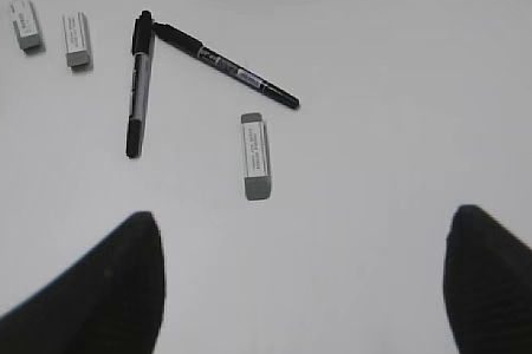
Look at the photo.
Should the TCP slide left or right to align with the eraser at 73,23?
Confirmed: left.
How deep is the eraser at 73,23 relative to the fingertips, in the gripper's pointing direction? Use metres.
Approximately 0.362 metres.
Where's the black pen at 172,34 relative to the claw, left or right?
I'd say left.
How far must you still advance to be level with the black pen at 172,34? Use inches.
14.0 inches in the pointing direction.
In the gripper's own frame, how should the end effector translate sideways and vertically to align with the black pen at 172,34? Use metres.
It's 0.102 metres to the left and 0.048 metres down.
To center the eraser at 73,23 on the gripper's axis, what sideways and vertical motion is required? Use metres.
The alignment correction needed for the eraser at 73,23 in the gripper frame is 0.179 metres to the left and 0.040 metres down.
